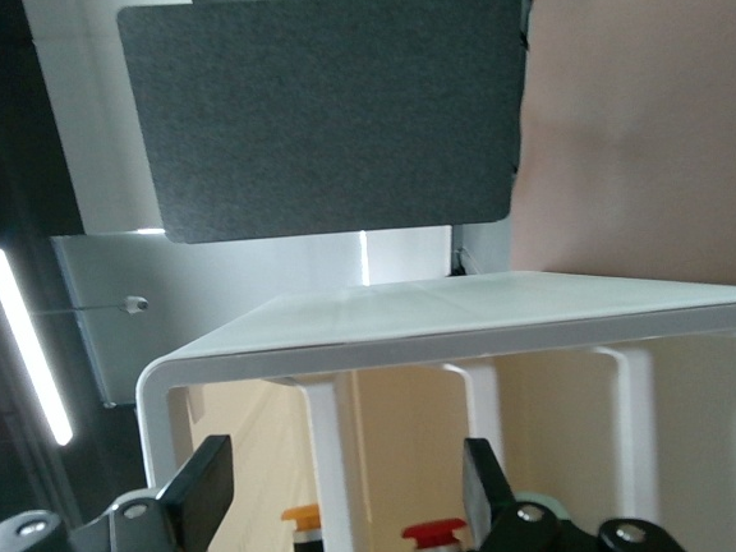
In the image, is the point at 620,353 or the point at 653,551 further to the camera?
the point at 620,353

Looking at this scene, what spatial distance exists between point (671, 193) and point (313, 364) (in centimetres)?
26.2

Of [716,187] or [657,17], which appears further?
[657,17]

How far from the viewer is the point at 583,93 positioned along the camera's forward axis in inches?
16.57

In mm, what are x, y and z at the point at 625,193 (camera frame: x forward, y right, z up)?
(364, 191, 61)

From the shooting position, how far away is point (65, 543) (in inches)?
4.05

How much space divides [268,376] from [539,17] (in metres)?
0.482

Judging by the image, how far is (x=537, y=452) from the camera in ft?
0.910

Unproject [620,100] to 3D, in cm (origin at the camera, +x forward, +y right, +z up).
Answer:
(36.3, 18.7, 13.0)

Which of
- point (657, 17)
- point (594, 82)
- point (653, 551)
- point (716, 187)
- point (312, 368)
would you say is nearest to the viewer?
point (653, 551)

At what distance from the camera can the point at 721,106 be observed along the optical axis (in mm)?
266

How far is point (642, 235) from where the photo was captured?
347 mm

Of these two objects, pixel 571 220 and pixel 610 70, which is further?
pixel 571 220

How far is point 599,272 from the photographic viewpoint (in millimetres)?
411

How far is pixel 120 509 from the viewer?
0.110m

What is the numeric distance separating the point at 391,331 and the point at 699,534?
0.197m

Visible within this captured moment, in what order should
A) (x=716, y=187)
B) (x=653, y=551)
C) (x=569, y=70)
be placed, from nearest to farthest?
(x=653, y=551) → (x=716, y=187) → (x=569, y=70)

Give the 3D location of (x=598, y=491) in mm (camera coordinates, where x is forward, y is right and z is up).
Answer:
(244, 116, -109)

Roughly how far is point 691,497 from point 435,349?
0.165 meters

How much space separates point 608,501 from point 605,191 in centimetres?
25.0

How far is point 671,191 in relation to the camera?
12.27 inches

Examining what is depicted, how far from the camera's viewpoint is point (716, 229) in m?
0.274

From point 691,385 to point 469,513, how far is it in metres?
0.153
